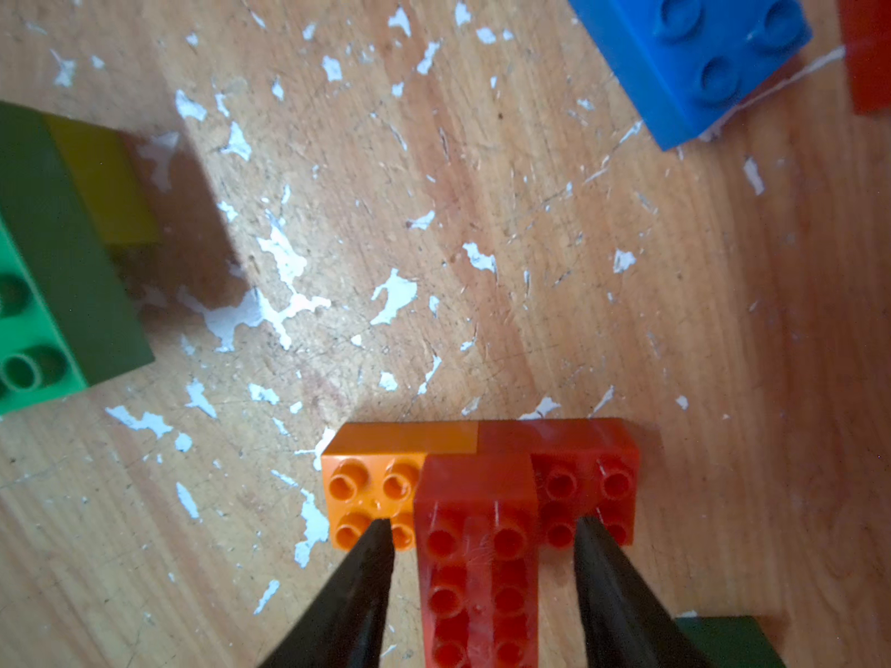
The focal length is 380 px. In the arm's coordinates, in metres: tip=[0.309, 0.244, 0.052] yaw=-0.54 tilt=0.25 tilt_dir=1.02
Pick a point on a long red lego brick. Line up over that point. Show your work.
Long red lego brick: at (476, 555)
Where the gripper would land: (488, 540)
Offset right in the picture ≈ -0.003 m
Offset up in the picture ≈ -0.004 m
Picture right, in the arm's axes = (cos(yaw), sin(yaw)) = (cos(-0.54), sin(-0.54)) = (0.858, -0.514)
Picture up, in the arm's axes = (-sin(yaw), cos(yaw)) = (0.514, 0.858)
Move = offset right × picture right + offset up × picture up = -0.003 × (0.858, -0.514) + (-0.004) × (0.514, 0.858) = (-0.005, -0.002) m
Target = tip + move = (0.309, 0.244) + (-0.005, -0.002) = (0.304, 0.242) m
Length of the move = √((-0.005)² + (-0.002)²) = 0.005 m
Lined up to begin with (within 0.02 m)? 0.005 < 0.02, so yes
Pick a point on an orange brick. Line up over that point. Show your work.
Orange brick: at (367, 491)
Where the gripper would land: (488, 540)
Offset right in the picture ≈ -0.038 m
Offset up in the picture ≈ -0.002 m
Picture right, in the arm's axes = (cos(yaw), sin(yaw)) = (cos(-0.54), sin(-0.54)) = (0.858, -0.514)
Picture up, in the arm's axes = (-sin(yaw), cos(yaw)) = (0.514, 0.858)
Move = offset right × picture right + offset up × picture up = -0.038 × (0.858, -0.514) + (-0.002) × (0.514, 0.858) = (-0.034, 0.018) m
Target = tip + move = (0.309, 0.244) + (-0.034, 0.018) = (0.275, 0.262) m
Length of the move = √((-0.034)² + 0.018²) = 0.038 m
Lined up to begin with (within 0.02 m)? 0.038 ≥ 0.02, so no
